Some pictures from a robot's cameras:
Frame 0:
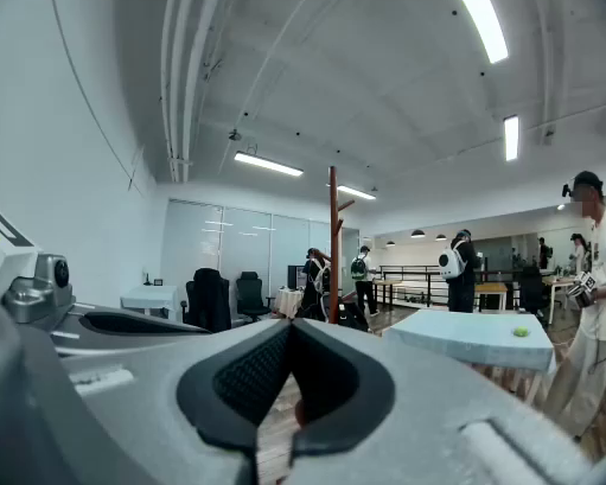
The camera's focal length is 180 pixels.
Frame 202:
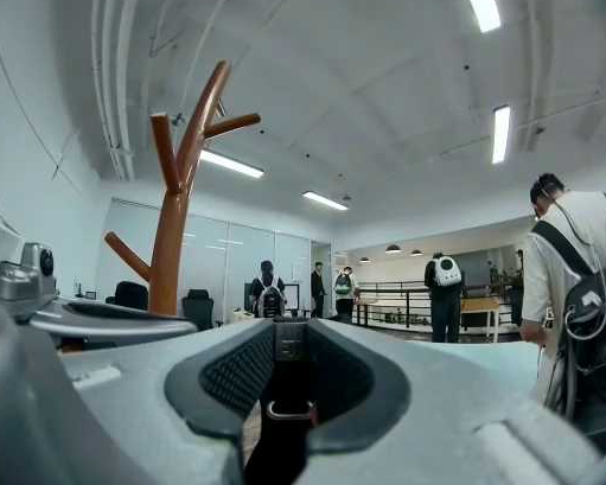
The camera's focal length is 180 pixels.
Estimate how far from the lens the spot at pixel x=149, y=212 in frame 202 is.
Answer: 2.27 m
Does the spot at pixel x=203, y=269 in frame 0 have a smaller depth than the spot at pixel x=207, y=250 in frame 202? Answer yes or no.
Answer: yes
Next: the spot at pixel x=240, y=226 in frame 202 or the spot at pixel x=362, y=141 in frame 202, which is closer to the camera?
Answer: the spot at pixel x=362, y=141 in frame 202
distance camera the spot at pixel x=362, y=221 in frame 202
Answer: 4.66 m
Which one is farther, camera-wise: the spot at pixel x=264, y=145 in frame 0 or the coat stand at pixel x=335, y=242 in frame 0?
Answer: the spot at pixel x=264, y=145 in frame 0
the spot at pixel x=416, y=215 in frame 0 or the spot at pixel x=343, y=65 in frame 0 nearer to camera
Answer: the spot at pixel x=343, y=65 in frame 0
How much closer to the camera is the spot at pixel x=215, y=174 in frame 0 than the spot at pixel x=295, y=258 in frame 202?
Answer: 1.08 m
